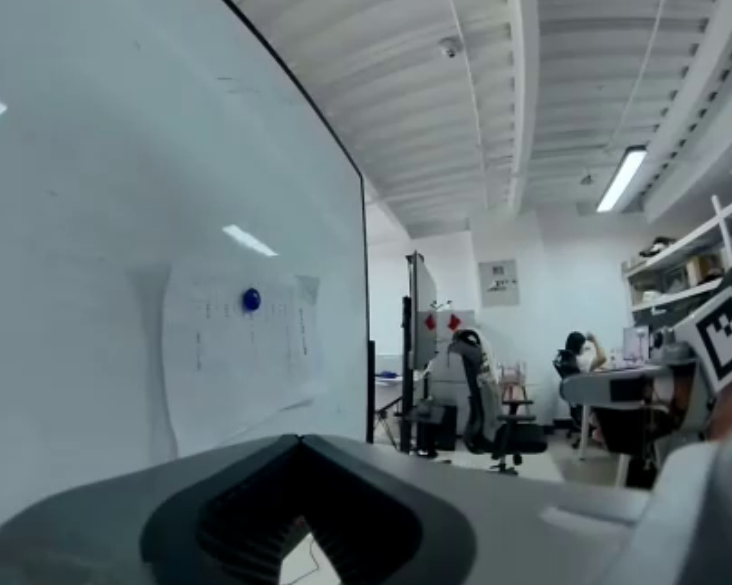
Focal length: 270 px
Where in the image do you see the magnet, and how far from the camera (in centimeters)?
x=250, y=301, 30.9cm
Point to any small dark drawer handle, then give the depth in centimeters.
This photo doesn't show any small dark drawer handle.
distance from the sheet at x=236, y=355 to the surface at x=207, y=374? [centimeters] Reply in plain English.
It's about 4.7cm.
